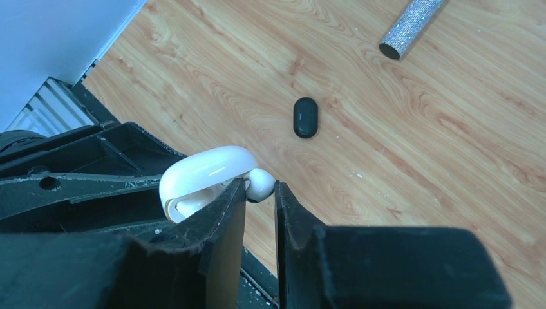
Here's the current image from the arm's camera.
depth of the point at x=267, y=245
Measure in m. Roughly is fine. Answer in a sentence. The depth of the point at x=267, y=245 is 0.45 metres.
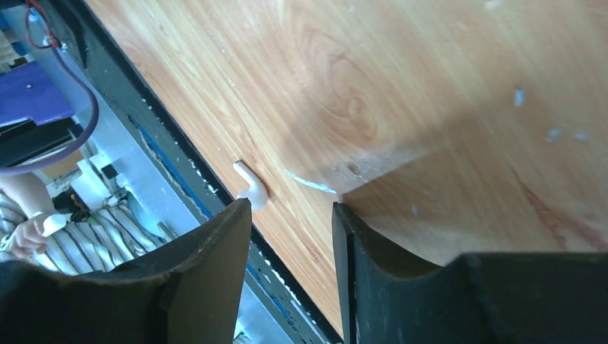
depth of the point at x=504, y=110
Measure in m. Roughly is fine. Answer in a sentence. The depth of the point at x=504, y=110 is 0.08 metres.
